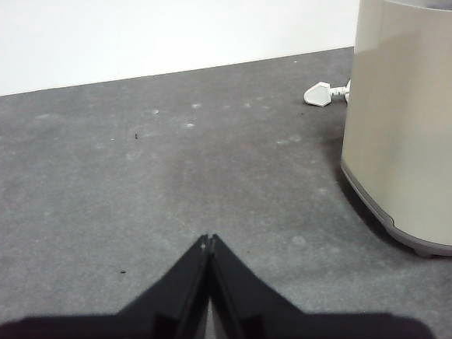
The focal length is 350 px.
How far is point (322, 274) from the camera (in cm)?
26.1
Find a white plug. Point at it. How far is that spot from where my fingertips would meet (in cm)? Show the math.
Where the fingertips would meet: pixel (208, 246), depth: about 13.3 cm
White plug: pixel (320, 92), depth: about 50.4 cm
Ahead = object depth - fingertip depth = 50.4 - 13.3 = 37.1 cm
Right of the fingertips: about 15.8 cm
Down from the fingertips: about -14.3 cm
Total distance = sqrt(ahead^2 + right^2 + down^2) = sqrt(37.1^2 + 15.8^2 + (-14.3)^2) = 42.8 cm
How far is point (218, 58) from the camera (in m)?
0.709
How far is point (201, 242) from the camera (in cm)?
12.2
